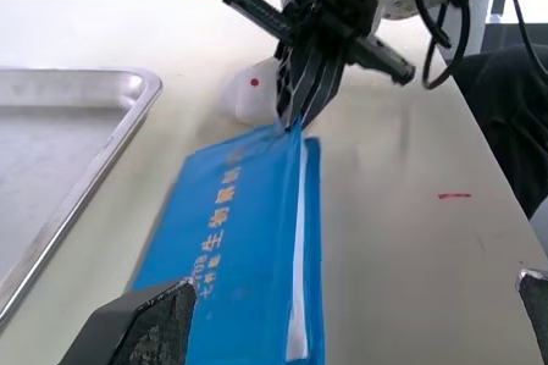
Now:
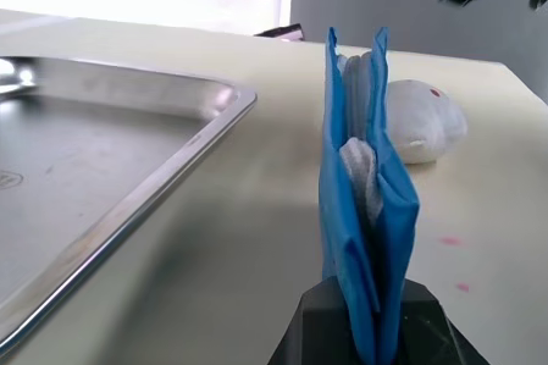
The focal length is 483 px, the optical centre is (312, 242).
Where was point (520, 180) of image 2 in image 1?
[390, 123]
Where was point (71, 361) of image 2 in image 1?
[45, 326]
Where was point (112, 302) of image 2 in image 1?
[67, 281]
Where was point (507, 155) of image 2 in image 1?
[385, 99]
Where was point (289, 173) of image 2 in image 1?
[196, 150]
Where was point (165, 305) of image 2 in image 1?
[104, 278]
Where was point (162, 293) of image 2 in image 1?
[101, 269]
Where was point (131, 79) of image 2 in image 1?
[53, 80]
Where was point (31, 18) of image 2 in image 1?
out of view
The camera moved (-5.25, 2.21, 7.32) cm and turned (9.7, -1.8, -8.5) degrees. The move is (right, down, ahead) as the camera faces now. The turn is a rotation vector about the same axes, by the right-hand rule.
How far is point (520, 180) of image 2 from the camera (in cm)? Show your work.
In image 1: (390, 123)
Lens distortion: small
Without the rotation = (390, 123) rotated by (-9.7, 1.8, 8.5) degrees = (414, 220)
Shift in x = 414 - 520 = -106 px
Pixels from centre = 414 - 312 = 102 px
Depth = (focal length * move right - pixels from centre * move ahead) / shift = (483 * (-5.25) - 102 * 7.32) / (-106) = (-2535.75 - 746.64) / (-106) = -3282.39 / (-106) = 31.0 cm
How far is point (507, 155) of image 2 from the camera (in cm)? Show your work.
In image 1: (385, 99)
Lens distortion: small
Without the rotation = (385, 99) rotated by (-9.7, 1.8, 8.5) degrees = (412, 197)
Shift in x = 412 - 507 = -95 px
Pixels from centre = 412 - 312 = 100 px
Depth = (focal length * move right - pixels from centre * move ahead) / shift = (483 * (-5.25) - 100 * 7.32) / (-95) = (-2535.75 - 732) / (-95) = -3267.75 / (-95) = 34.4 cm
